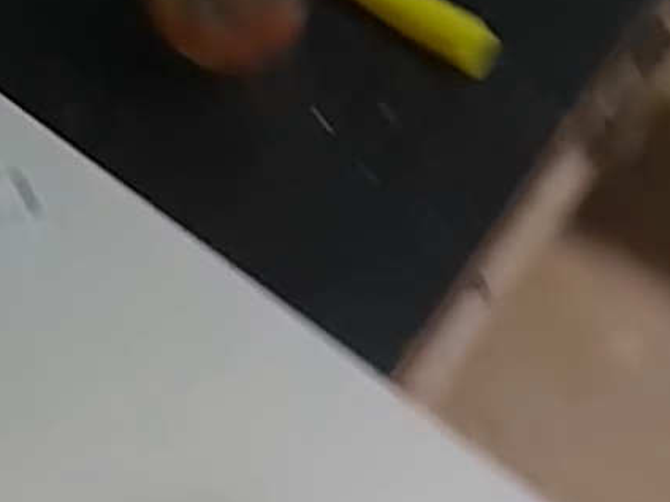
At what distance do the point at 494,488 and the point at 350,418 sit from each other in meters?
0.071

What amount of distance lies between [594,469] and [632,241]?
0.356 m

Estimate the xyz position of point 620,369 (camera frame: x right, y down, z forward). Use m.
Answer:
(0.441, 0.182, 1.503)

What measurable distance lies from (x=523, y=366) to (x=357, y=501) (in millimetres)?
1057

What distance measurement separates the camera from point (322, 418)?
0.452 metres

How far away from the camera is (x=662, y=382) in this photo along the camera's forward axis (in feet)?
4.987

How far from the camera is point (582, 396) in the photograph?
4.865 ft

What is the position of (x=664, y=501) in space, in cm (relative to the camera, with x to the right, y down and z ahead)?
(50.0, 38.0, 149.7)

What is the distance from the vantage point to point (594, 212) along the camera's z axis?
4.789 feet

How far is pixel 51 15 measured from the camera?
0.802 m

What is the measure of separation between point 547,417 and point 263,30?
1.066 metres

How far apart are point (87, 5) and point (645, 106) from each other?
698 mm

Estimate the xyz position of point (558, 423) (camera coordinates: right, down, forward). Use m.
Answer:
(0.340, 0.263, 1.482)

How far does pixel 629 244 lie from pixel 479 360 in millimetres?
302

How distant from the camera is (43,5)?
2.590ft

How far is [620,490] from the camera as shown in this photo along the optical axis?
4.878 ft

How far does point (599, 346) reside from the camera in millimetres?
1491

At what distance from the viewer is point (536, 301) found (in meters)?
1.451
